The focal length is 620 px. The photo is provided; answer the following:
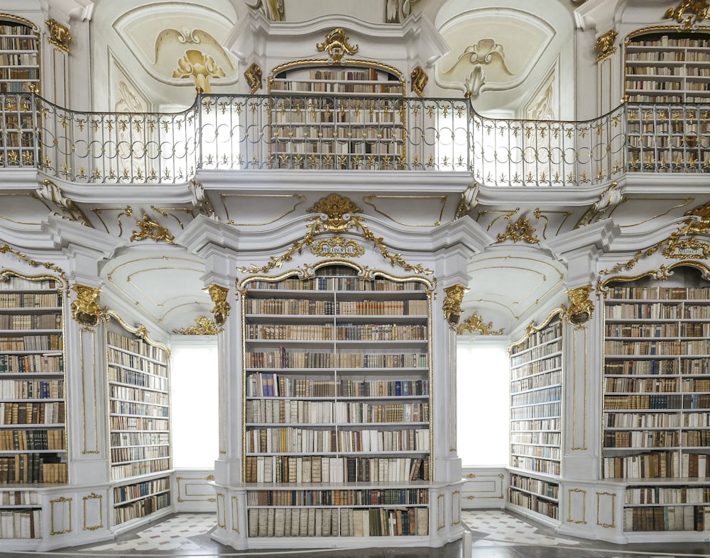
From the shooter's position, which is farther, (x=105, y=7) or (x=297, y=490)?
(x=105, y=7)

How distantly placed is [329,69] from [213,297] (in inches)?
116

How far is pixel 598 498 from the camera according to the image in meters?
6.04

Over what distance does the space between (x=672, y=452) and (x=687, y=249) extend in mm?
2109

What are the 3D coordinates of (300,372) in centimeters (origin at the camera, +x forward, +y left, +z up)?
(615, 54, -94)

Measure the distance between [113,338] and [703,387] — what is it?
6.21 m

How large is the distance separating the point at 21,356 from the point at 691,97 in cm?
759

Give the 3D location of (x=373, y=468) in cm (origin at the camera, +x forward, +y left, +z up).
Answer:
(592, -17, -183)

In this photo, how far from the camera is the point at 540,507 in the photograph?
6898mm

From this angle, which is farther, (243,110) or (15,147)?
(243,110)

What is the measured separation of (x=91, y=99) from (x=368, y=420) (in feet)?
14.9

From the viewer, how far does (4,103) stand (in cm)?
582

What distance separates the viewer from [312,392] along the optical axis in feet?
19.6

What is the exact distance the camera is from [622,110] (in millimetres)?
6441

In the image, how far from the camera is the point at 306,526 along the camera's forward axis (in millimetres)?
5711

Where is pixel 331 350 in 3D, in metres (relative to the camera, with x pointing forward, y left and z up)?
(6.21, 0.24, -0.72)

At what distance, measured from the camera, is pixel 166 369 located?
805cm

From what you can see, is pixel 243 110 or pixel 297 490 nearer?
pixel 297 490

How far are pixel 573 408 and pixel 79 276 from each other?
17.0ft

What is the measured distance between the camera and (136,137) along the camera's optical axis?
7.71 metres

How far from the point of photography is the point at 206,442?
8.14 metres
